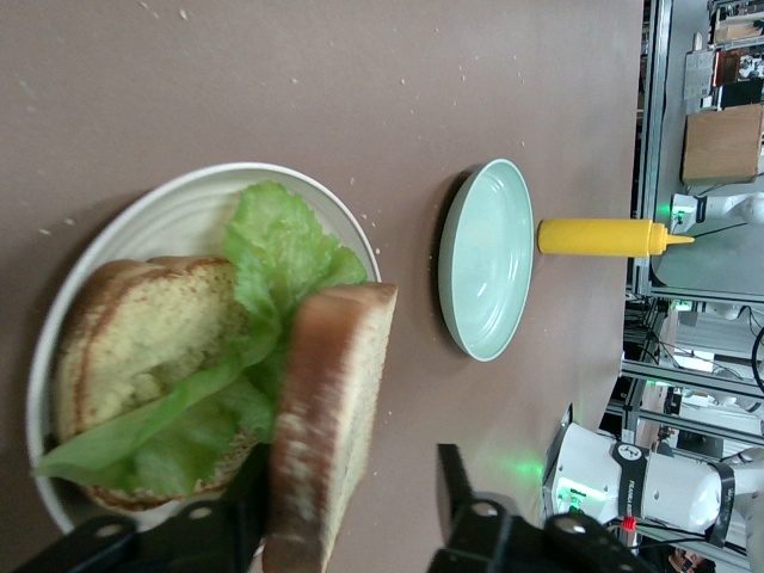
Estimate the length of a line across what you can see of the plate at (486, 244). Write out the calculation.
Physical size ≈ 19.2 cm
Edge pixels: (473, 357), (498, 159)
Apparent size = √((498 - 473)² + (357 - 159)²) = 200 px
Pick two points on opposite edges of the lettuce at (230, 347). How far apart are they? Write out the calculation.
Physical size ≈ 14.8 cm
Edge pixels: (124, 489), (321, 228)
Apparent size = √((321 - 124)² + (489 - 228)²) = 327 px
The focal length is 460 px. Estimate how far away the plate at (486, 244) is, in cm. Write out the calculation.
Depth = focal length × physical size / apparent size = 460 × 19.2 / 200 = 44.2 cm
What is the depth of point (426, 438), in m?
0.44
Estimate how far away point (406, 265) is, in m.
0.37
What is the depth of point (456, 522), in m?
0.11
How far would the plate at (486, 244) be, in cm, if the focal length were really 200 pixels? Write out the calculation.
Depth = focal length × physical size / apparent size = 200 × 19.2 / 200 = 19.2 cm
